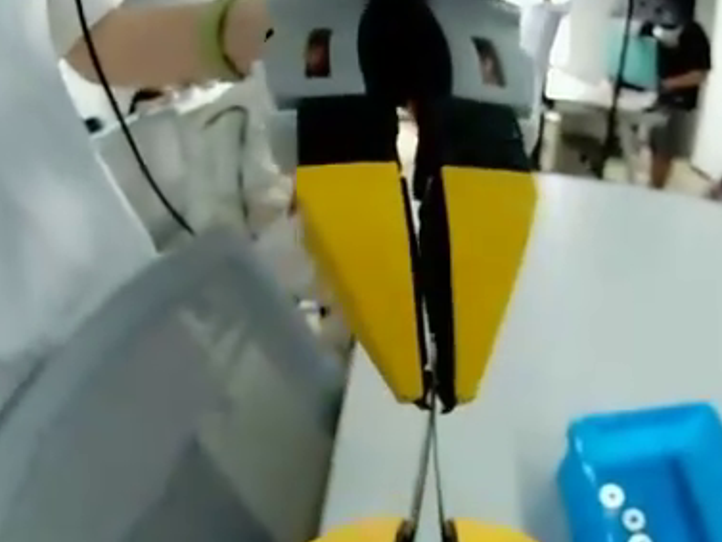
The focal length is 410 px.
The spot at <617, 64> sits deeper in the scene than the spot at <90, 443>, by 49 in.
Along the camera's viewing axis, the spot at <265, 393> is 11 in out.
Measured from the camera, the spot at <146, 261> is 9 in away.
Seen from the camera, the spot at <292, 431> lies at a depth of 11 in.
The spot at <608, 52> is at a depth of 60 in.
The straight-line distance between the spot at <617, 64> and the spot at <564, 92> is 18 in.
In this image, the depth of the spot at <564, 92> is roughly 74 in.
